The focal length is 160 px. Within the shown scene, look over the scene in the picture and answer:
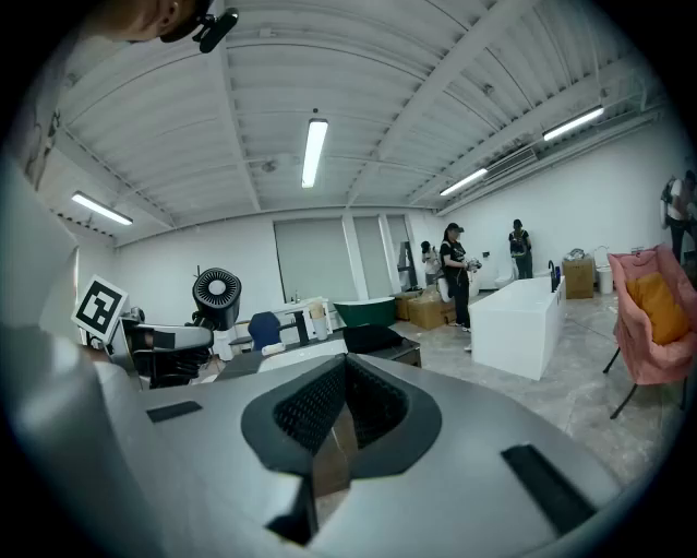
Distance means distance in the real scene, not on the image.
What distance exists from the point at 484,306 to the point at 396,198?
3.516 m

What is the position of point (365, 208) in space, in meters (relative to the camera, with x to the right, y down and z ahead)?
(0.439, -1.778, 3.911)

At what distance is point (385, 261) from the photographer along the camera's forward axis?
4.022 metres

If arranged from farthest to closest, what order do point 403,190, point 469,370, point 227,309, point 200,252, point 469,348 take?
point 403,190 > point 200,252 > point 469,348 > point 469,370 > point 227,309

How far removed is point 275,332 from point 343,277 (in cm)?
195.1

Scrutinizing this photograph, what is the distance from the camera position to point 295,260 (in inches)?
132.44

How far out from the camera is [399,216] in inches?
171.14

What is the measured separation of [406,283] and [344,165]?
3.235 metres

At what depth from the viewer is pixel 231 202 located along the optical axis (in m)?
2.624

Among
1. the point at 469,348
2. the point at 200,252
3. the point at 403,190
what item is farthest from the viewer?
the point at 403,190

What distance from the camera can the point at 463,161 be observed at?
2.351 meters

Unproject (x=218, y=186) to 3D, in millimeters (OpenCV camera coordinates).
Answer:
(-2127, -1507, 2049)

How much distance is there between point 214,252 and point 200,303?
358.6 centimetres

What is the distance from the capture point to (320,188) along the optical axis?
299.3 centimetres

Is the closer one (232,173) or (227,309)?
(227,309)

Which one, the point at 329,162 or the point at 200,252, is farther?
the point at 200,252

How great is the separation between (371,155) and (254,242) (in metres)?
2.721

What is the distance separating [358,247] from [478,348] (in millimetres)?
3024

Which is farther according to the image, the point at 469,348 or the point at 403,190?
the point at 403,190

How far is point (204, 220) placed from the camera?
99.86 inches

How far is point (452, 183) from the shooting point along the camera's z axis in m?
3.119

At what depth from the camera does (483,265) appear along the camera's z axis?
12.248 feet

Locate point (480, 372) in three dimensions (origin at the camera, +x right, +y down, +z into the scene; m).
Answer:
(1.225, 0.881, 1.176)
